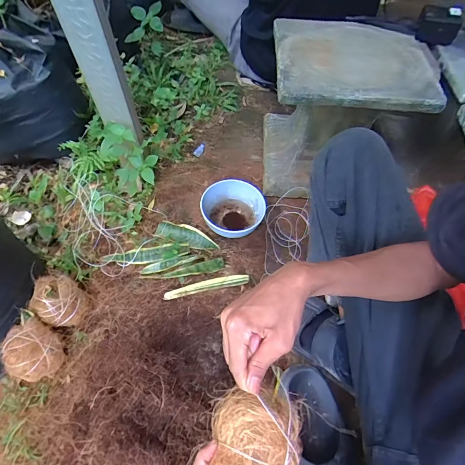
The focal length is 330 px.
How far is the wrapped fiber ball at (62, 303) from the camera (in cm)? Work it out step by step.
Opposite edges: (29, 302), (89, 302)
True size: about 11.7 cm
Apparent size = 89 - 29 = 60 px
Depth = focal length * true size / apparent size = 330 * 11.7 / 60 = 64.3 cm
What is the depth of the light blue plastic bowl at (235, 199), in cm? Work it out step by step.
Opposite edges: (199, 208), (266, 208)
True size: about 15.9 cm
Apparent size = 266 - 199 = 67 px
Depth = focal length * true size / apparent size = 330 * 15.9 / 67 = 78.3 cm
